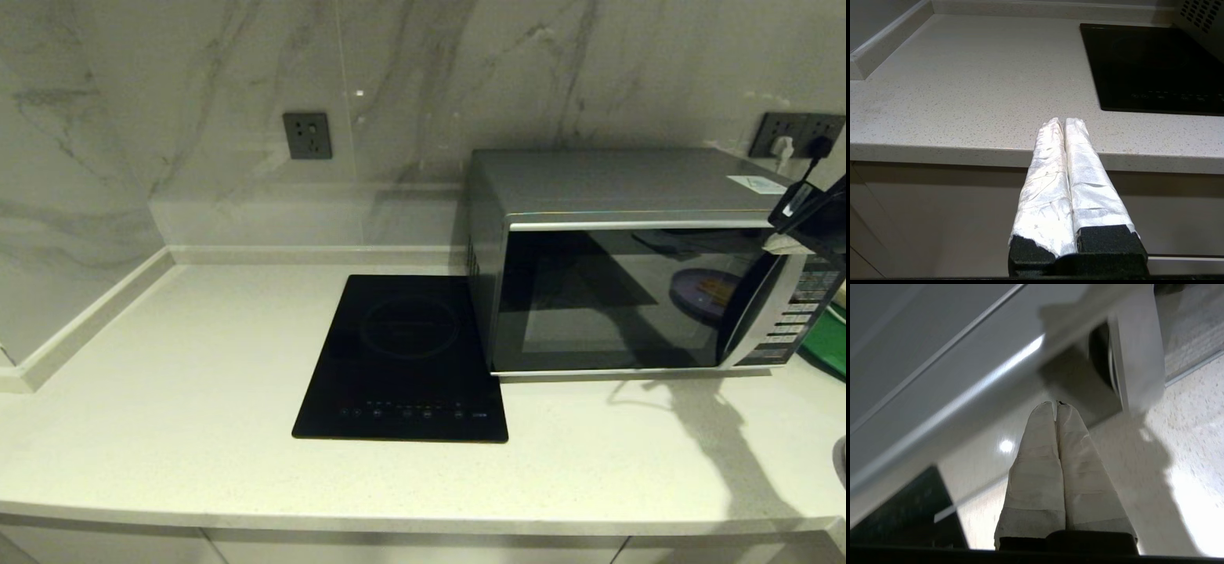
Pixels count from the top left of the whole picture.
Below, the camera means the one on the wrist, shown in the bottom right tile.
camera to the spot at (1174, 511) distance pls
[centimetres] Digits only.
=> 32.8
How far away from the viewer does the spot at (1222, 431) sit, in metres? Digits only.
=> 0.318
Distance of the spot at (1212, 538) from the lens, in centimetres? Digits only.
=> 31.1
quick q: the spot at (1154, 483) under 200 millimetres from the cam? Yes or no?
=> no
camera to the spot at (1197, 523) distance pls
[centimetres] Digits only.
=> 31.8
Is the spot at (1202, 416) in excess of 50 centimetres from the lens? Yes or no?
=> no
